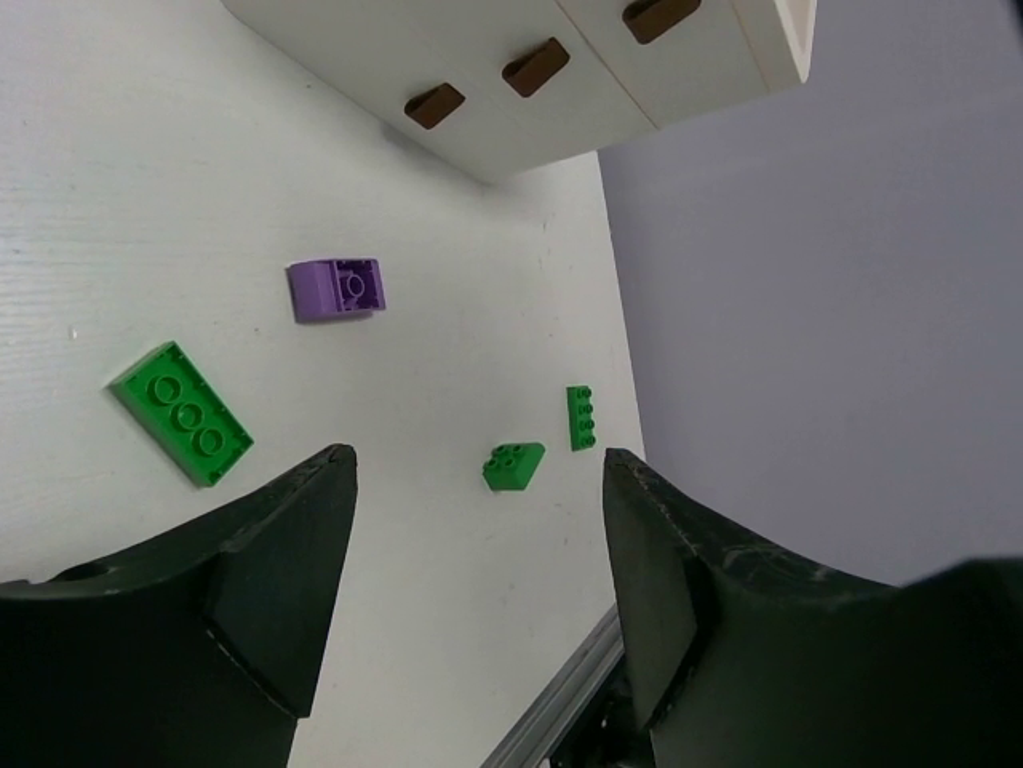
(1) What depth does the camera see the bins at?
A. 36.9 centimeters B. 156.5 centimeters C. 76.0 centimeters
Solution: A
(2) Is the breadth of the purple brick smaller than 7.1 centimeters?
A. No B. Yes
Solution: B
(3) Roughly how long would you say the purple brick is?
A. 8.8 centimeters B. 5.4 centimeters C. 2.0 centimeters D. 3.3 centimeters
Solution: B
(4) How far do you reckon the purple brick at (338, 288) is from the bins at (481, 66)?
A. 4.0 centimeters B. 7.9 centimeters C. 15.7 centimeters D. 2.0 centimeters
Solution: C
